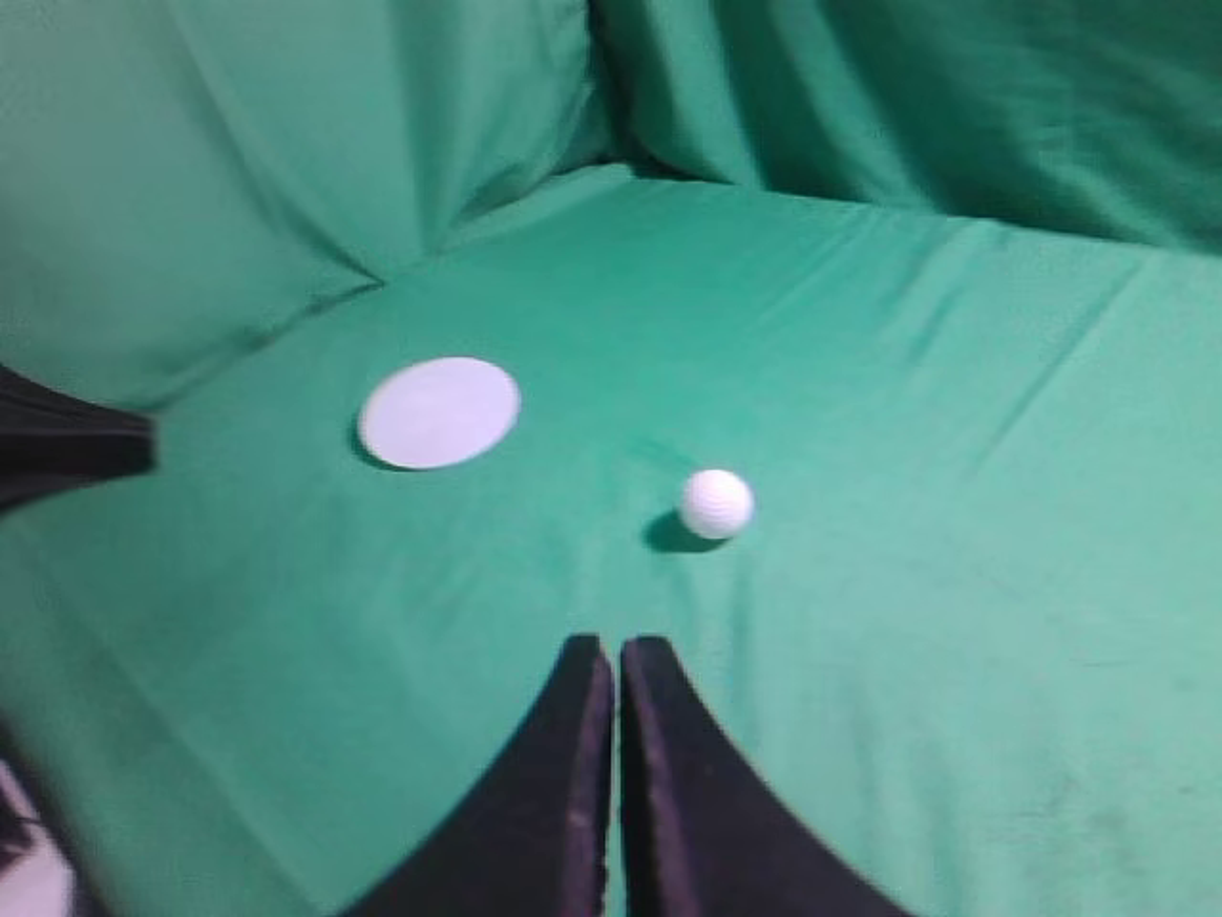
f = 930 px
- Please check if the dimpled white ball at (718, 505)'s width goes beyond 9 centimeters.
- no
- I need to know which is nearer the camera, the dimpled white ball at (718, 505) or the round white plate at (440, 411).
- the dimpled white ball
